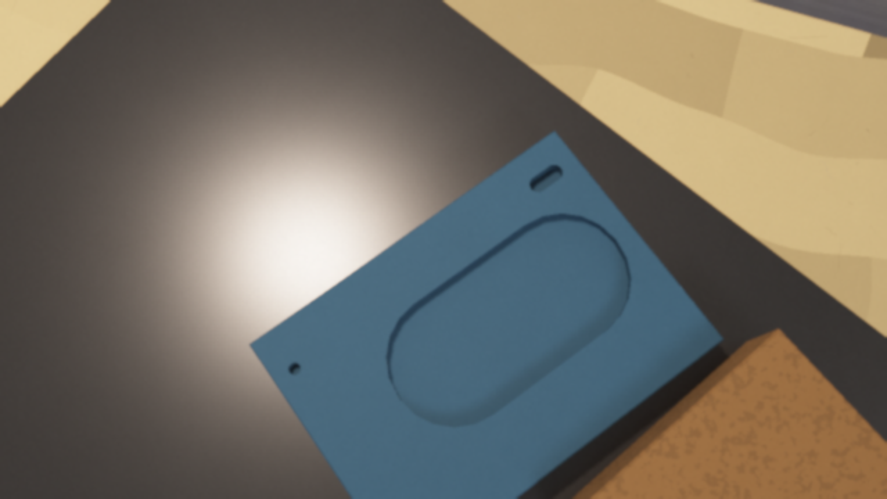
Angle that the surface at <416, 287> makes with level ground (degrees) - 0 deg
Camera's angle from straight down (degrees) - 14 deg
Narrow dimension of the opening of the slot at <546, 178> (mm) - 6 mm
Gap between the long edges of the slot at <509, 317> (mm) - 47 mm
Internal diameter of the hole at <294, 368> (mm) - 4 mm
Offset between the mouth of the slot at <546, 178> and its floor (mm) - 6 mm
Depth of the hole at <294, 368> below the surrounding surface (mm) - 4 mm
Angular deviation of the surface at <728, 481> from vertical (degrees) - 90 deg
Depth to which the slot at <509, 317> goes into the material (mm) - 5 mm
